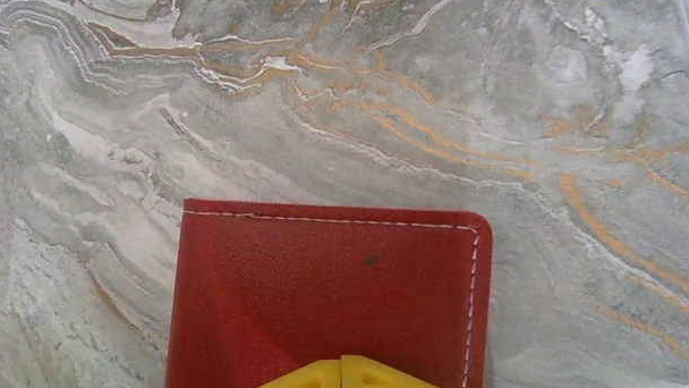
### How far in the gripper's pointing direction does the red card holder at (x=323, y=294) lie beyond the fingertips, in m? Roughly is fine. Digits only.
0.01

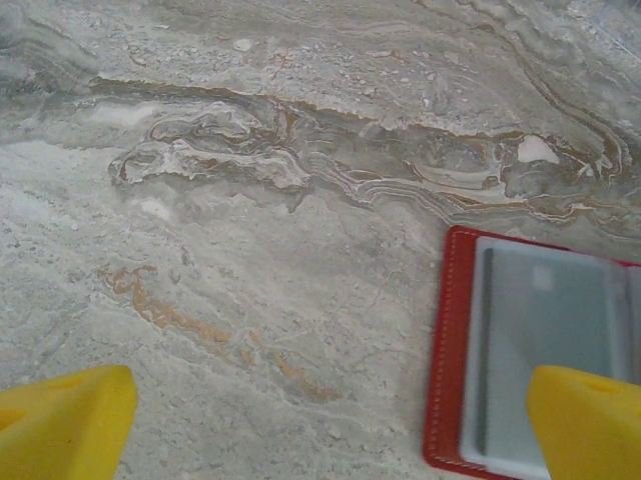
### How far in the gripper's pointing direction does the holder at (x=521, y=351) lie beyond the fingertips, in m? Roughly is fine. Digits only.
0.07

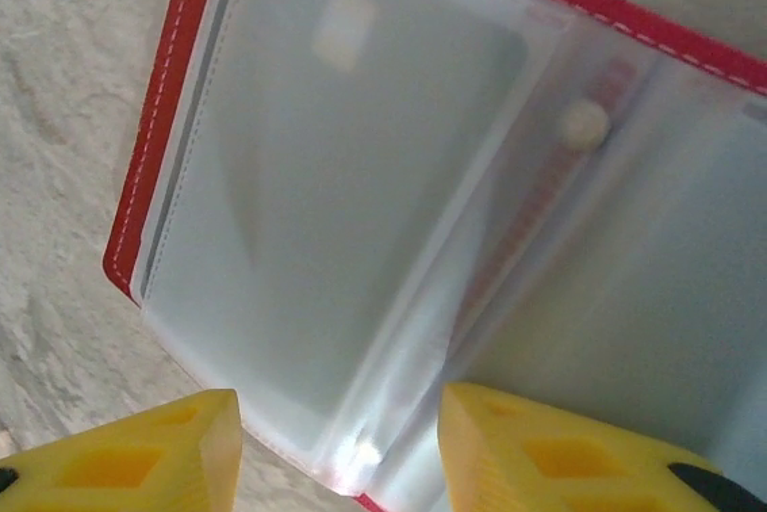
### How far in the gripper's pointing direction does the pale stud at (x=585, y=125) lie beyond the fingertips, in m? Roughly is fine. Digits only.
0.01

